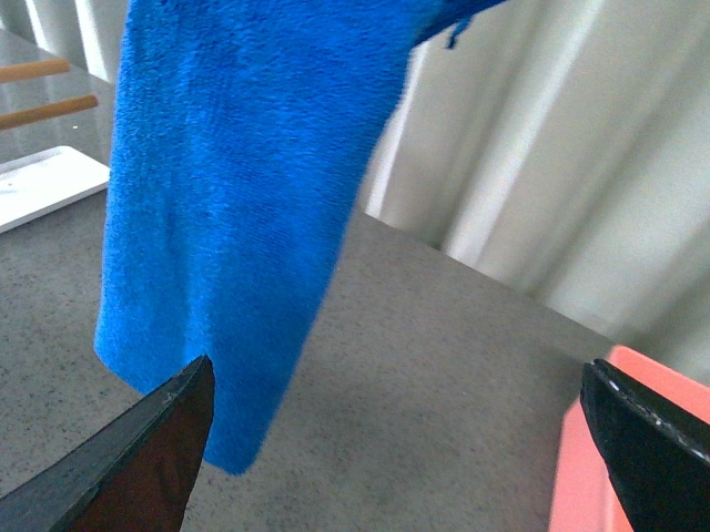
Q: Measure how far the spot at <163, 431> and the towel seen at <243, 187> are from each other. I need it in cm. Round it.
A: 9 centimeters
Q: Which has the lower depth value, the spot at <391, 347> or the towel seen at <243, 187>?
A: The towel seen at <243, 187>
Q: I'm trying to figure out if the spot at <163, 431> or the spot at <509, 214> is closer to the camera. Which?
A: The spot at <163, 431>
Q: distance the spot at <515, 71> and the spot at <391, 344>
I need it in cm. Round it.
A: 35 centimeters
